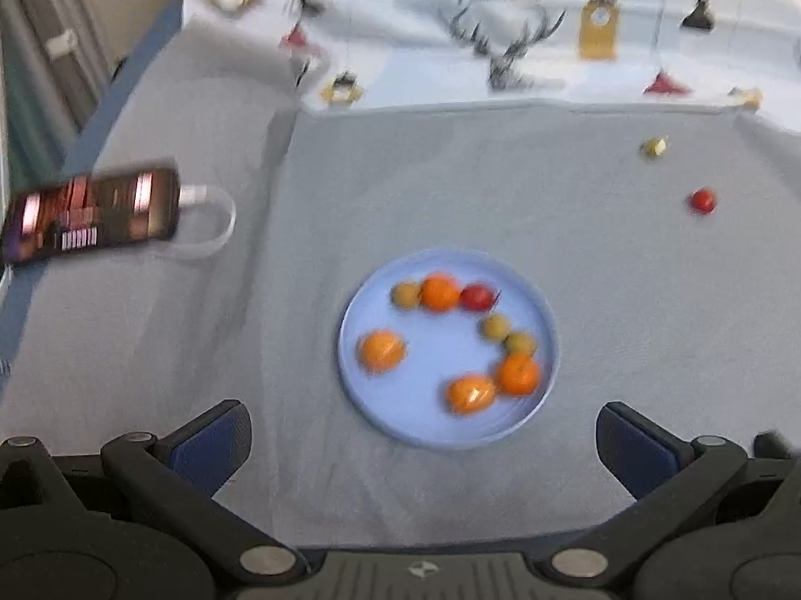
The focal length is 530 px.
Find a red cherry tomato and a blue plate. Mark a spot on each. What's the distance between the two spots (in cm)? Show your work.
Red cherry tomato: pixel (479, 298), depth ~ 49.7 cm
Blue plate: pixel (404, 401), depth ~ 45.5 cm
Gap in the image plane ~ 11.2 cm
Depth gap = 49.7 - 45.5 = 4.2 cm
Total distance = sqrt(gap in the image plane**2 + depth gap**2) = sqrt(11.2**2 + 4.2**2) = 12.0 cm
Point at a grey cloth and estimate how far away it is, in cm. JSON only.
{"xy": [737, 320], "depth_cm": 50.6}
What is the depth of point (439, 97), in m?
0.70
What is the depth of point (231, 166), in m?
0.46
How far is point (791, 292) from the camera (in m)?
0.53
